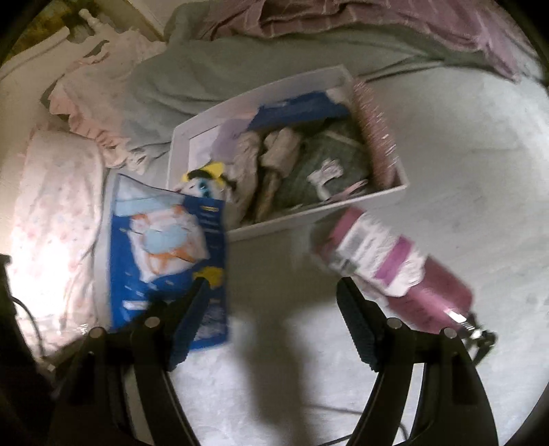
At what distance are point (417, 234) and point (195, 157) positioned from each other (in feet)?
0.999

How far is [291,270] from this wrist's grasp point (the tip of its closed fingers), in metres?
0.073

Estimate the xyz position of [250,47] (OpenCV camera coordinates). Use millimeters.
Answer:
(-31, -258, 222)

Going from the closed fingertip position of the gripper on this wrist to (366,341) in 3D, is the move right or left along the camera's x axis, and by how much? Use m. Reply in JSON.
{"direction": "right", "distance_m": 0.037}

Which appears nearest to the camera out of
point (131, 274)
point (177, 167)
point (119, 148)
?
point (131, 274)

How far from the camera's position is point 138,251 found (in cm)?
11.4

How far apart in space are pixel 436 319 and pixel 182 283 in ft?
0.585

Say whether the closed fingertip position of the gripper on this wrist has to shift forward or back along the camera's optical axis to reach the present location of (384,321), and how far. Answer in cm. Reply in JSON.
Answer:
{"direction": "back", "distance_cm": 5.7}

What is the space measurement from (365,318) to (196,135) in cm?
33.5

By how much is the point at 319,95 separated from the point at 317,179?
154 mm

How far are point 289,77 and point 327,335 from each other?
0.301 meters

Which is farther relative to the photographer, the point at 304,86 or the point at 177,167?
the point at 177,167

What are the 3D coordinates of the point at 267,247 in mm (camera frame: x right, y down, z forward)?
(-6, 22, 217)

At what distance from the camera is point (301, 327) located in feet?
0.582

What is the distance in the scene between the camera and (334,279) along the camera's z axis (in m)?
0.182

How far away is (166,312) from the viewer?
78 mm

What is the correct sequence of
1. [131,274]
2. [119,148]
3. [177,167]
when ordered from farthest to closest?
[119,148] > [177,167] > [131,274]

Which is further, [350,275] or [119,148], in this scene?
[119,148]

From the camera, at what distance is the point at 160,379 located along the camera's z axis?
0.044 meters

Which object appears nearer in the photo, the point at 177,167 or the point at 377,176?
the point at 377,176

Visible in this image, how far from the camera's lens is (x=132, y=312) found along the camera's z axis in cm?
10.0

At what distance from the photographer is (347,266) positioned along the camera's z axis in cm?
14.5

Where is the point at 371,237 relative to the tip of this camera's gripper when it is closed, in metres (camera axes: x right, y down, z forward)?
(0.068, -0.028, 0.007)

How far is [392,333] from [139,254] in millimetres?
142

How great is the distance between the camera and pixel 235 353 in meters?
0.189

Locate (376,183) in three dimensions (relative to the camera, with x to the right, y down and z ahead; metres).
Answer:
(0.086, -0.035, 0.157)

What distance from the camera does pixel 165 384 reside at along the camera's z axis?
0.043m
